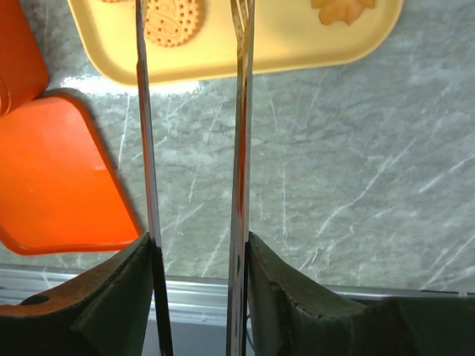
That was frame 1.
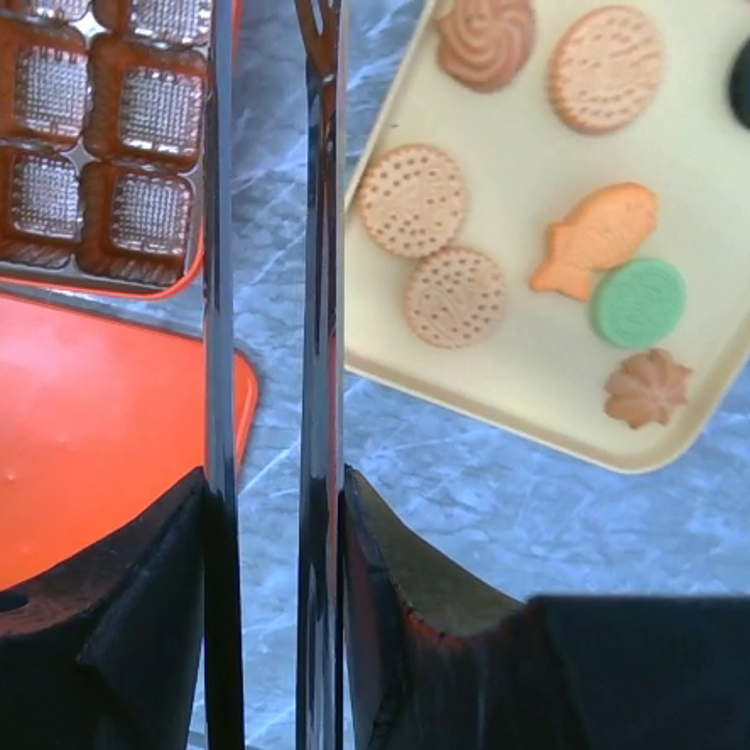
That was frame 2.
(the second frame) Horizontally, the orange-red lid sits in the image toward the left.
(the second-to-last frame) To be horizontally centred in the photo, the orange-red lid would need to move right.
